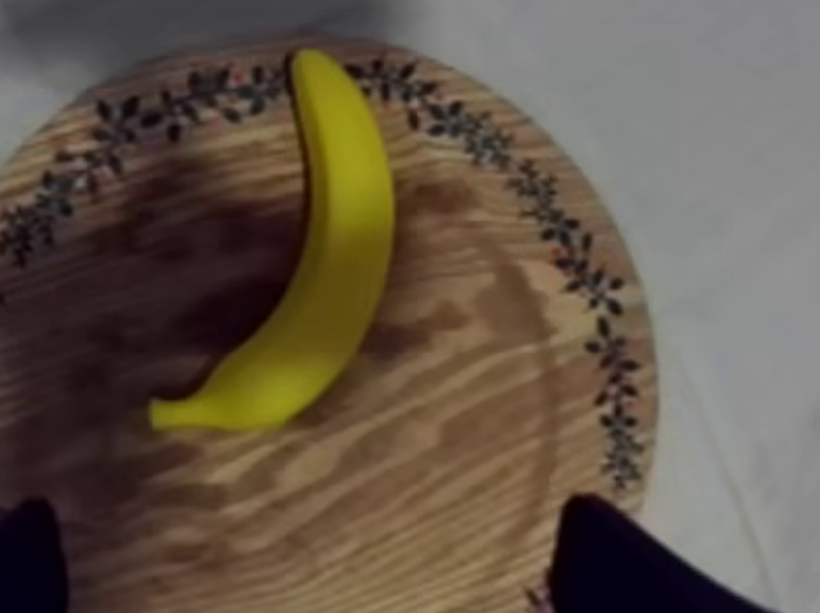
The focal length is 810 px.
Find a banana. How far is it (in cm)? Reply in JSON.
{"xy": [277, 372], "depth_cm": 28.1}
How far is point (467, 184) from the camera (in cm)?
31.2
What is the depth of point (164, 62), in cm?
28.1
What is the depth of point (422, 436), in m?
0.323
